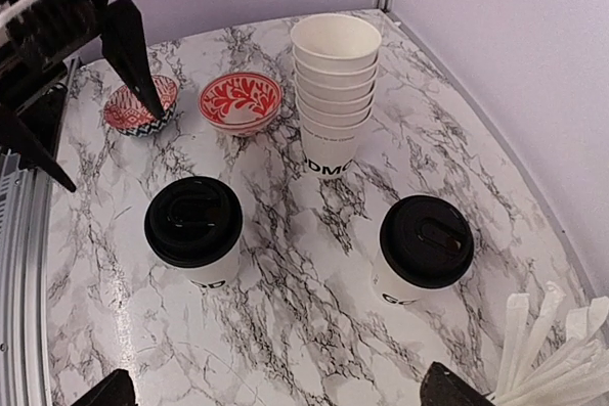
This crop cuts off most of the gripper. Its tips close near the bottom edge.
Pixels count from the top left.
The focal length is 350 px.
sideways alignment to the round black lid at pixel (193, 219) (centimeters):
left: 7
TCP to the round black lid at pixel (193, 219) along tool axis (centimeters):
20
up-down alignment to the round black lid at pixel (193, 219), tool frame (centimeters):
down: 4
